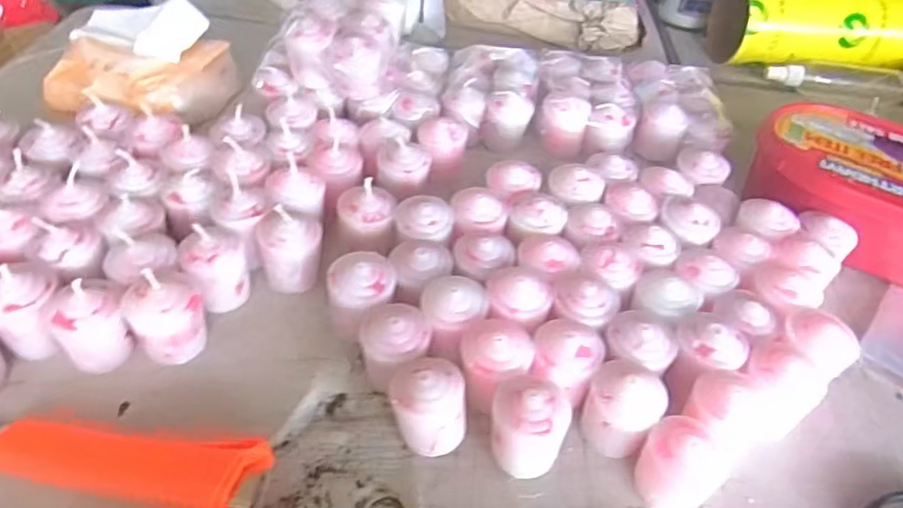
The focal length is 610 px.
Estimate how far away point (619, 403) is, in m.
0.302
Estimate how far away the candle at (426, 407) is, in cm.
32.0
